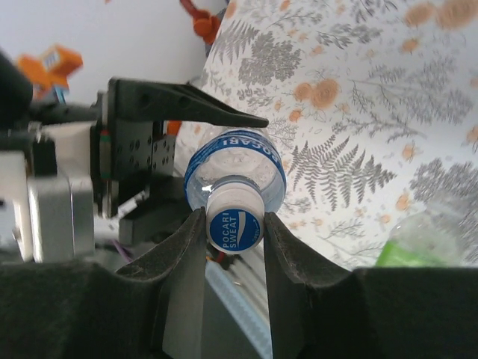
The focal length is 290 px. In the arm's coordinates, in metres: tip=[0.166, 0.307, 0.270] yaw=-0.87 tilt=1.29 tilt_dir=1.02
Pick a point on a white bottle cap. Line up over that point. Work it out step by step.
White bottle cap: at (233, 225)
Where the gripper would land: (396, 239)
Gap right in the image ≈ 0.006 m, ignoring height (the point only appears left of the landing spot because of the viewpoint)
Gap up in the image ≈ -0.005 m, ignoring height (the point only appears above the landing spot because of the viewpoint)
Image right, in the arm's axes = (cos(yaw), sin(yaw)) = (cos(-0.87), sin(-0.87)) = (0.645, -0.764)
Image up, in the arm's axes = (-sin(yaw), cos(yaw)) = (0.764, 0.645)
Move = gap right × image right + gap up × image up = 0.006 × (0.645, -0.764) + (-0.005) × (0.764, 0.645) = (0.000, -0.008) m
Target = tip + move = (0.166, 0.307) + (0.000, -0.008) = (0.166, 0.299) m
Length of the move = √(0.000² + (-0.008)²) = 0.008 m
Lined up before the move (within 0.02 m)? 0.008 < 0.02, so yes
